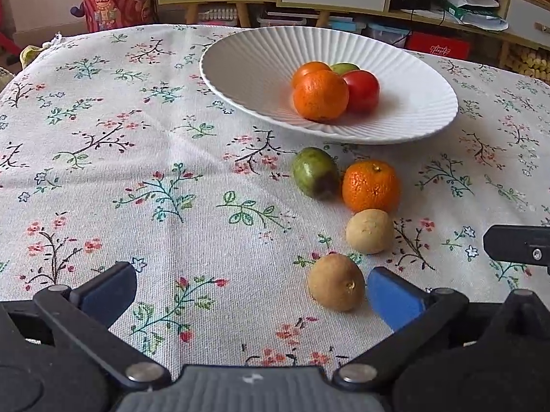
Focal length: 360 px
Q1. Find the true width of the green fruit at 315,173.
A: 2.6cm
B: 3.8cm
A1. A: 2.6cm

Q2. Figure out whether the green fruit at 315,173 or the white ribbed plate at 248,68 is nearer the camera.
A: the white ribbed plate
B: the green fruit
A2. B: the green fruit

